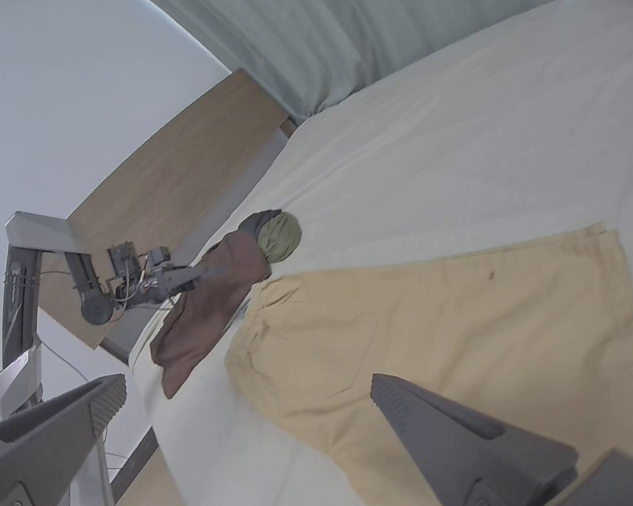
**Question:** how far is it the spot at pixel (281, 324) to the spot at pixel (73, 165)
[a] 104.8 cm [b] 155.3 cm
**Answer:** a

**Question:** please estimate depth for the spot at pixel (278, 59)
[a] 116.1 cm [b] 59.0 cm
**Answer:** a

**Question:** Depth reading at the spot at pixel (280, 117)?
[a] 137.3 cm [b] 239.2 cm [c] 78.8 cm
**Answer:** a

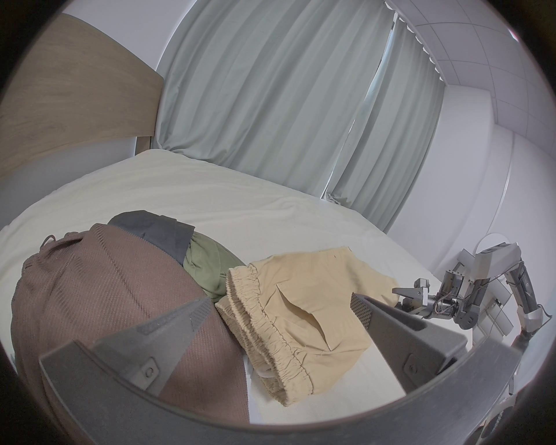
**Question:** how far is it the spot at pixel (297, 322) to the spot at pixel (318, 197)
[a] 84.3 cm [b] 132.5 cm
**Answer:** b

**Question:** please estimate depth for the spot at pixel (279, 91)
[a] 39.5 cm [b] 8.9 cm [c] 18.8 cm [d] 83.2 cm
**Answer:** d

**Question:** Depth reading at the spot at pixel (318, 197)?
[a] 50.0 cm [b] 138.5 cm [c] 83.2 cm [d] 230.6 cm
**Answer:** b

